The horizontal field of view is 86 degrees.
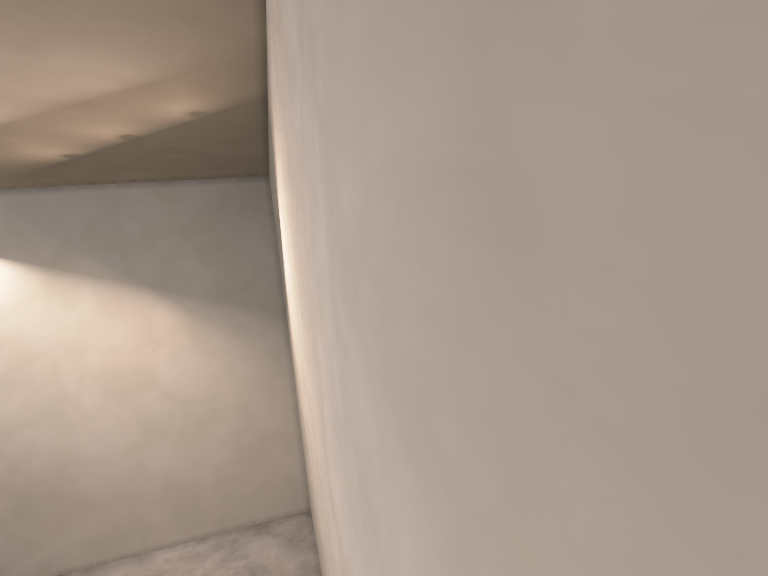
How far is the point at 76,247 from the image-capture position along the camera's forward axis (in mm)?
2852

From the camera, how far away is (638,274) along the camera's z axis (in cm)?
9.1

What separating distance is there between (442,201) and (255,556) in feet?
11.20

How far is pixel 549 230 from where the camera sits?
11.8cm

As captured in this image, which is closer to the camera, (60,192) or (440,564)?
(440,564)

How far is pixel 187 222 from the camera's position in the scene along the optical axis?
3.03 meters

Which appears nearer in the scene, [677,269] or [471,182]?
[677,269]

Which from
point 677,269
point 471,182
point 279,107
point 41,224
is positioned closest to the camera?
point 677,269

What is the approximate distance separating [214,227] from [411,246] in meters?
3.15

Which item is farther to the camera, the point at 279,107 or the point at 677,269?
the point at 279,107

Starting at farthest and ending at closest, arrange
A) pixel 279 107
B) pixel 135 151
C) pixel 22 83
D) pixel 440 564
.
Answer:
1. pixel 135 151
2. pixel 22 83
3. pixel 279 107
4. pixel 440 564

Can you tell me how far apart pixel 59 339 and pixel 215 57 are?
2477 millimetres

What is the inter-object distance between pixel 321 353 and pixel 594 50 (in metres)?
0.78

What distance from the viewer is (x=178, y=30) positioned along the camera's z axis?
122.9 centimetres

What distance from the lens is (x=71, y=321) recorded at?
285.9 cm

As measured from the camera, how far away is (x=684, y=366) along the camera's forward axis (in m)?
0.08

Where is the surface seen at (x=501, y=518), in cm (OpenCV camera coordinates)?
(4.8, 9.3, 16.7)

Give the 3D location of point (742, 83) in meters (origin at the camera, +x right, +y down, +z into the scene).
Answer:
(0.058, -0.033, 0.067)

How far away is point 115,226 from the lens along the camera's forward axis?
2.91 metres

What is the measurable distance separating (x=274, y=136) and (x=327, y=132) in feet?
4.24

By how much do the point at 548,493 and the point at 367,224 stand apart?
234 mm

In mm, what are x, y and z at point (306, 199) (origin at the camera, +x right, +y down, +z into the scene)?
(-140, -160, 746)

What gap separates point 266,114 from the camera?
1948 mm
